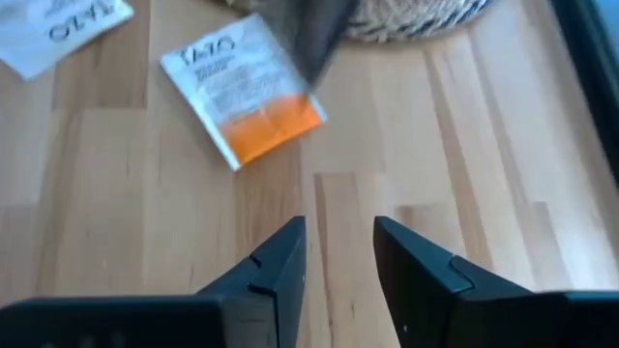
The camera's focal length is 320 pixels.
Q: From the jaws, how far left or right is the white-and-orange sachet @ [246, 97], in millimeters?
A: 49 mm left
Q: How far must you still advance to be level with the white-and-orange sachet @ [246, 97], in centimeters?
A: Around 8.5 cm
